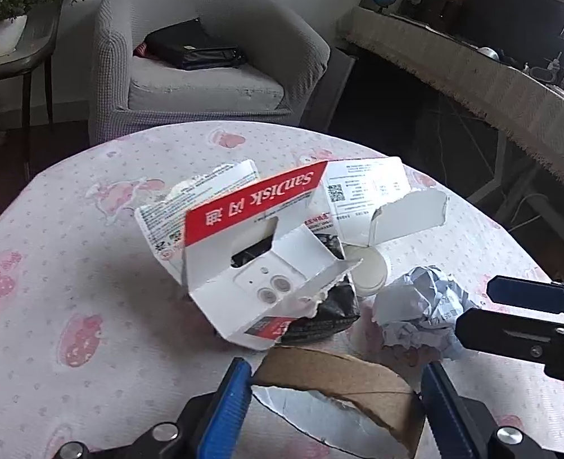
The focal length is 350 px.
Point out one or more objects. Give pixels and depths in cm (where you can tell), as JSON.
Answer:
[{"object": "pink-patterned table", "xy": [57, 355], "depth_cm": 12.6}, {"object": "brown cardboard ring", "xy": [338, 401]}]

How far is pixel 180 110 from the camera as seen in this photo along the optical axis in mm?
910

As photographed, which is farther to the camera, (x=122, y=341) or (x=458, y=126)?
(x=458, y=126)

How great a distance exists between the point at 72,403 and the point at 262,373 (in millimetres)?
87

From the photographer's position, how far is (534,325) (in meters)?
0.107

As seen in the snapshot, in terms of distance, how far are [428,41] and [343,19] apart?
1.968 feet

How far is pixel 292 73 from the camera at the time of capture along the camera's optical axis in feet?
3.388

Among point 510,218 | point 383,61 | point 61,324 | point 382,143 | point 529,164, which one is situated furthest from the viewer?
point 382,143

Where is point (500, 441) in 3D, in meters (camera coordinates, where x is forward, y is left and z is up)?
(0.058, -0.050, -0.049)

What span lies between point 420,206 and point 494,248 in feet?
0.540

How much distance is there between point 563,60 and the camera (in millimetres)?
767

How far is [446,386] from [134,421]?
0.118 meters

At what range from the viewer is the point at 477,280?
24.1cm

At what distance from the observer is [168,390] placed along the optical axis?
0.130 meters

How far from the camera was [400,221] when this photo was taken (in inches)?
7.14

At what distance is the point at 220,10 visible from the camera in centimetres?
116.8

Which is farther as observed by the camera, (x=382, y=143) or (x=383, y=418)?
(x=382, y=143)

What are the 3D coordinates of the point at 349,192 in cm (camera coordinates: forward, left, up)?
(20.9, -4.1, 2.3)
